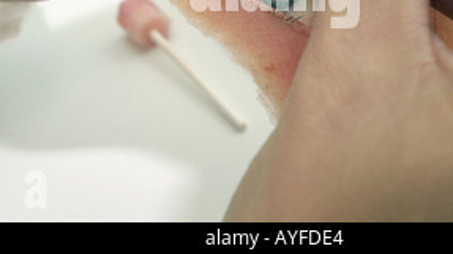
Operator: Tell me the distance between the camera and the cotton swab. I need it in m. Number only.
Robot: 0.336
Operator: To grasp the cotton swab, what opening width is needed in m? Number only.
Robot: 0.013
